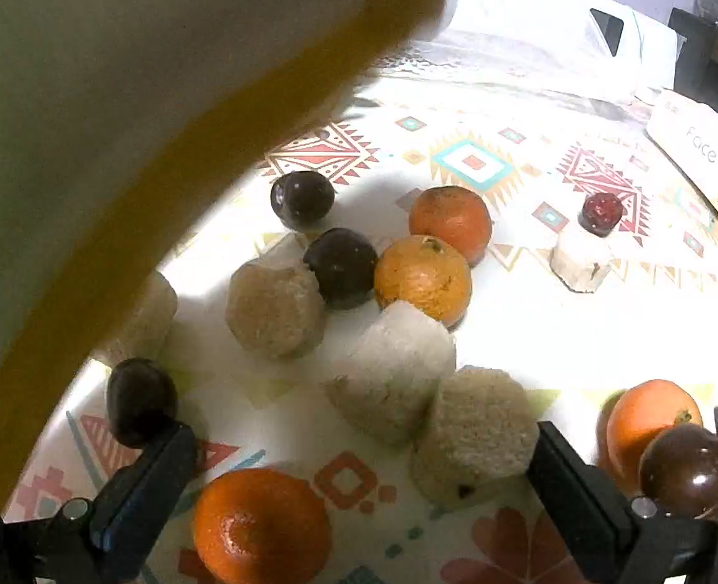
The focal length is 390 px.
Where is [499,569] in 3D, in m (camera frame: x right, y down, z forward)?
(0.040, 0.079, 0.084)

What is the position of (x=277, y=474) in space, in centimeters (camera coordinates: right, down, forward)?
(-2.0, 4.4, 8.4)

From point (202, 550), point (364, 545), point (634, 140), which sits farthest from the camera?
point (634, 140)

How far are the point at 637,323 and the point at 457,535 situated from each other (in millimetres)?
119

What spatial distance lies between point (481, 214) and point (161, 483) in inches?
5.41

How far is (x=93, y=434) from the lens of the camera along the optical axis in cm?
10.7

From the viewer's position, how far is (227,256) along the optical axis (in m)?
0.160

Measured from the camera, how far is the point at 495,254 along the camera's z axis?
161mm

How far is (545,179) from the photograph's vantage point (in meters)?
0.201

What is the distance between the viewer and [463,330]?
13.6 cm

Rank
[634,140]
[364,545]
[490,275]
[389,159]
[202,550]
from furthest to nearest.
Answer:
[634,140], [389,159], [490,275], [364,545], [202,550]

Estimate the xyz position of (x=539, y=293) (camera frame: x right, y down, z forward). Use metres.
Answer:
(0.074, 0.000, 0.147)

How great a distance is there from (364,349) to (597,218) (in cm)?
14.2

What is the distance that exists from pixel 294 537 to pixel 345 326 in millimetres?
78

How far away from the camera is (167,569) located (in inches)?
3.22

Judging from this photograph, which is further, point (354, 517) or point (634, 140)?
point (634, 140)

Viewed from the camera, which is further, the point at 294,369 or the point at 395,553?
the point at 294,369

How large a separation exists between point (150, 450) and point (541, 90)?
0.356 metres

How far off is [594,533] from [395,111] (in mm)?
261

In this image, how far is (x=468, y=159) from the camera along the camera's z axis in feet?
0.690

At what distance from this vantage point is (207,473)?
0.337 ft

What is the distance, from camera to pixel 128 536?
6.0cm

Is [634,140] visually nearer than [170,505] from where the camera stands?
No
